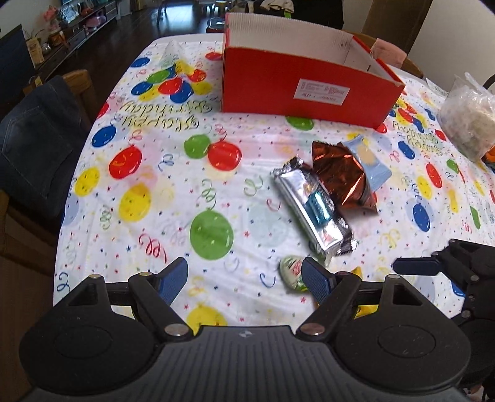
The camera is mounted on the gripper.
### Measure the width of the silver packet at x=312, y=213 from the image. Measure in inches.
My estimate is 1.7 inches.

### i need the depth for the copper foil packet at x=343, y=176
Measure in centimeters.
That's 23.4 centimeters.

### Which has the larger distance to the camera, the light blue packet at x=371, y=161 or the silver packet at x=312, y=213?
It would be the light blue packet.

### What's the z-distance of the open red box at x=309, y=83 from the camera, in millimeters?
Depth: 278 millimeters.

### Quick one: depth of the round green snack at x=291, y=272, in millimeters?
Around 208 millimeters.

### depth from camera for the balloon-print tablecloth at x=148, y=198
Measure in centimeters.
It's 24.3 centimeters away.

